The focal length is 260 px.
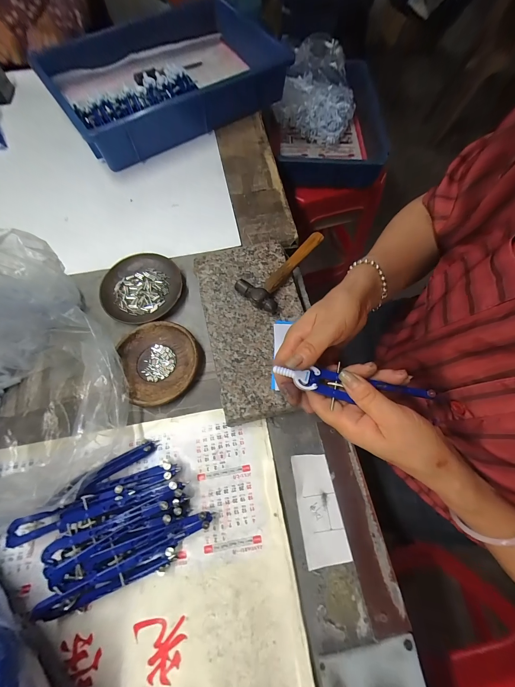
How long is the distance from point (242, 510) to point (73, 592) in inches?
6.84

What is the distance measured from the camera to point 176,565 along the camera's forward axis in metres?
0.280

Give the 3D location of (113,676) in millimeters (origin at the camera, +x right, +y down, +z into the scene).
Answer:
(-138, 319, 252)

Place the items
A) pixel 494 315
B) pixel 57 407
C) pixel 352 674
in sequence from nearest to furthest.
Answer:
pixel 494 315, pixel 352 674, pixel 57 407

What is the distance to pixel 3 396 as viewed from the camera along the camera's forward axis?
0.346 meters

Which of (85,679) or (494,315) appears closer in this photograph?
(494,315)

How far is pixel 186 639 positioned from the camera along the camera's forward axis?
260mm

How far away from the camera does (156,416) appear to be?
0.335m

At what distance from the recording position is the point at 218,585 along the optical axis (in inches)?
10.80

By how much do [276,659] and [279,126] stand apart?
1.048 m

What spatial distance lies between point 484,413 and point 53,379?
1.619 ft

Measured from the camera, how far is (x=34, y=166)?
0.541 meters

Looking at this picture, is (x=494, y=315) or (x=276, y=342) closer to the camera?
(x=494, y=315)

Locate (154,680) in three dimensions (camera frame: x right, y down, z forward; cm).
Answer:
(-9.8, 32.0, 25.0)

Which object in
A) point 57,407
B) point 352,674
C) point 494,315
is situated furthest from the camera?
point 57,407

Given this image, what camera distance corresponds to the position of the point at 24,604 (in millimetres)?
268

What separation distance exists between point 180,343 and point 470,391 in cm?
32.3

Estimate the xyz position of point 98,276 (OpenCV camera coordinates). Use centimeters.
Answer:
(-24.7, -10.5, 40.8)

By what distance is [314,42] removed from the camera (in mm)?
693

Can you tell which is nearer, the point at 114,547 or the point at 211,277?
the point at 114,547

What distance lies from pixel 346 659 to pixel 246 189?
25.20 inches

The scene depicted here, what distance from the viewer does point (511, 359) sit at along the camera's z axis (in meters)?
0.202

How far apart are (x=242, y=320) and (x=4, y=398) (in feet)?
1.081
